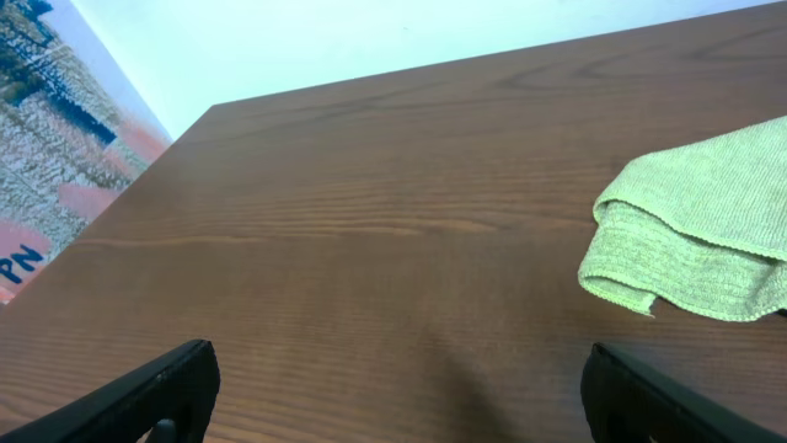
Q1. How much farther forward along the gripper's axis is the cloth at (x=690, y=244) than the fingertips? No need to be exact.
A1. 152 mm.

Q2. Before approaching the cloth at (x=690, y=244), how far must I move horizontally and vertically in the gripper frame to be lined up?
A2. Right 190 mm; down 53 mm.

